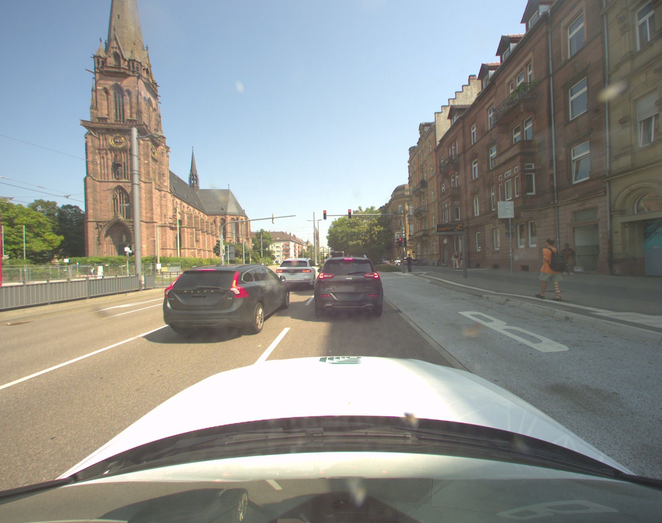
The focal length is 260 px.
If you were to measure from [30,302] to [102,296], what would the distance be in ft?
8.84

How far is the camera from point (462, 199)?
2711 cm

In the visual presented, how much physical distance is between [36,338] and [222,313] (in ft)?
15.1

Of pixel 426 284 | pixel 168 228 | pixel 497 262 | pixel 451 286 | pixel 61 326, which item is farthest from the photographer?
pixel 168 228

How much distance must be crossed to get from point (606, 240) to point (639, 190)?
255cm

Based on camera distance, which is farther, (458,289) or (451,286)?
(451,286)

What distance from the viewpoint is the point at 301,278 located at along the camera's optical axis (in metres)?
12.7

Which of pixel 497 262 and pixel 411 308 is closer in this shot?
pixel 411 308

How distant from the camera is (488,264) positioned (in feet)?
76.1

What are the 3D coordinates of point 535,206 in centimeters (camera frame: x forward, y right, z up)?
(1622, 1321, 346)

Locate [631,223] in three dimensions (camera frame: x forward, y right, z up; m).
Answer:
(11.82, 14.26, 1.79)

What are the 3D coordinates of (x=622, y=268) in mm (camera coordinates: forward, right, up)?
(11901, 13877, -346)

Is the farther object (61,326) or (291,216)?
(291,216)

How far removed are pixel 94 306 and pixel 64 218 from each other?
80.0 meters

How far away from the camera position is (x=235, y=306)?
495cm

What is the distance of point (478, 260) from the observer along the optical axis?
24865mm

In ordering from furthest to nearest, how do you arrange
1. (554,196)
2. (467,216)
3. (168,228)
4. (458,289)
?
(168,228), (467,216), (554,196), (458,289)

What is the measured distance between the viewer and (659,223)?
1109 cm

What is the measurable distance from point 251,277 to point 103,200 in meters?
72.4

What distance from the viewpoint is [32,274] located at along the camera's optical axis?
1557 inches

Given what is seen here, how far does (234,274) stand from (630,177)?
1736 cm

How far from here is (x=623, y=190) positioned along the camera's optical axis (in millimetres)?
11706

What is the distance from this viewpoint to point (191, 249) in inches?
2767
